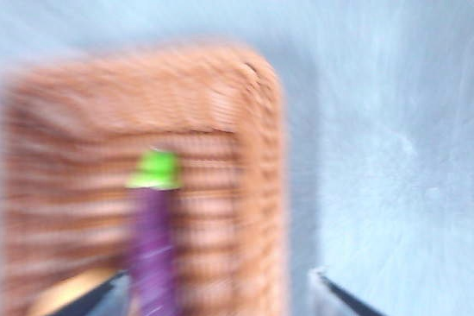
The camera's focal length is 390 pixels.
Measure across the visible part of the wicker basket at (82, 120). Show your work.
Physical size ~ 17.8 cm
Opposite edges: (6, 230), (283, 230)
Apparent size = 283 - 6 = 277 px
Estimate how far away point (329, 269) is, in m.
0.270
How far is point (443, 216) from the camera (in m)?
0.256
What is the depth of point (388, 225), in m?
0.263
